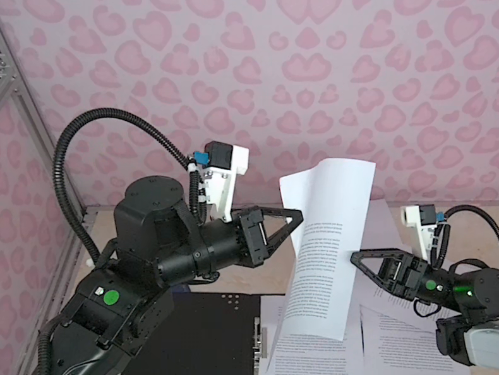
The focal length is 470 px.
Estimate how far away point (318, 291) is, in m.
0.766
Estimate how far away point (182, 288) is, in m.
1.058
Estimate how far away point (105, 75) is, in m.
0.988
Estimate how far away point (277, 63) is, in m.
0.975
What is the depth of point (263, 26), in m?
0.922
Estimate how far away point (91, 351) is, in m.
0.433
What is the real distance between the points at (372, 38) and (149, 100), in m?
0.489
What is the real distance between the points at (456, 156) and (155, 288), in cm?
92.0
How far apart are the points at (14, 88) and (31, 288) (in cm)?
43.0
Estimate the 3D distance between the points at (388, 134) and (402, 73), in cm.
15.3
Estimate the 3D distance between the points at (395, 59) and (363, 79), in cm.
7.5
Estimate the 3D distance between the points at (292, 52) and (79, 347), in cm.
74.5
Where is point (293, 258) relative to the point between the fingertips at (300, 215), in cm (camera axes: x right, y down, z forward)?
-1.0, 5.4, 0.4
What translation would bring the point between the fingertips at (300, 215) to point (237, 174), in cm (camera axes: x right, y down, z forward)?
-7.6, -4.3, -5.8
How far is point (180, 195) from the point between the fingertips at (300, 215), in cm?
18.8
